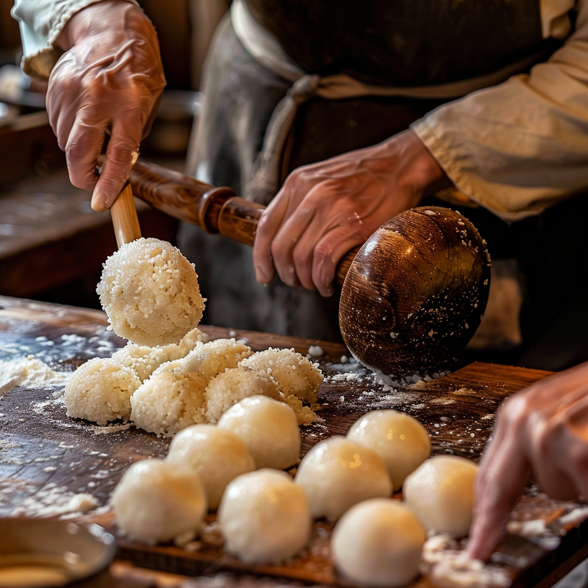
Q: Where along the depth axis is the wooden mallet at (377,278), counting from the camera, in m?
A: 0.934 metres
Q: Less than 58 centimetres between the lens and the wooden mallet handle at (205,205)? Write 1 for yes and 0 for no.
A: 0
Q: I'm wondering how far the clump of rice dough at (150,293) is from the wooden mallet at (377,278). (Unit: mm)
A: 180 millimetres
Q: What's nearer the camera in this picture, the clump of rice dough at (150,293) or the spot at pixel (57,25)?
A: the clump of rice dough at (150,293)
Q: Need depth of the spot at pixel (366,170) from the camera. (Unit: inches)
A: 43.0 inches
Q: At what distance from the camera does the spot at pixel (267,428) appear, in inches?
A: 33.6 inches
